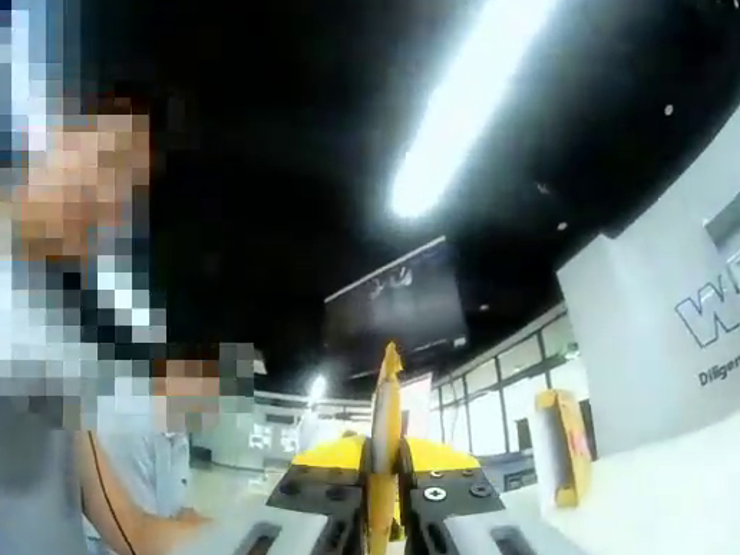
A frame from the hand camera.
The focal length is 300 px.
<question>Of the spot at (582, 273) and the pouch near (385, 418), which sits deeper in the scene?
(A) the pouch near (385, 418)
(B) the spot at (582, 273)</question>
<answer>B</answer>
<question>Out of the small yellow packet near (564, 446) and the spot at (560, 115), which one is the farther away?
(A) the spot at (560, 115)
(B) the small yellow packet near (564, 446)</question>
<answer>A</answer>
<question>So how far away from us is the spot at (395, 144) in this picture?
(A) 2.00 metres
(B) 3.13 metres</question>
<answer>A</answer>
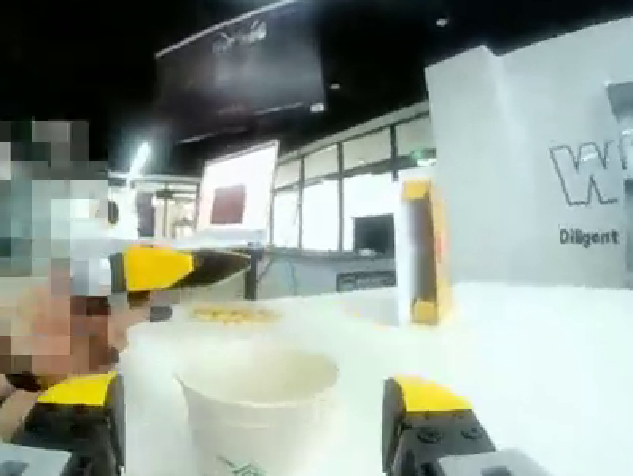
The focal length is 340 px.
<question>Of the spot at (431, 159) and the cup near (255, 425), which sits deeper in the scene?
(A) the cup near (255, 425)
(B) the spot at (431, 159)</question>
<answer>B</answer>
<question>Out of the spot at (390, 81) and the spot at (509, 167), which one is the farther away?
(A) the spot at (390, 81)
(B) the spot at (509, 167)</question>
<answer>A</answer>
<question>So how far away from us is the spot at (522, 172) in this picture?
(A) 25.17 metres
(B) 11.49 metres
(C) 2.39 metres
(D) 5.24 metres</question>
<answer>C</answer>
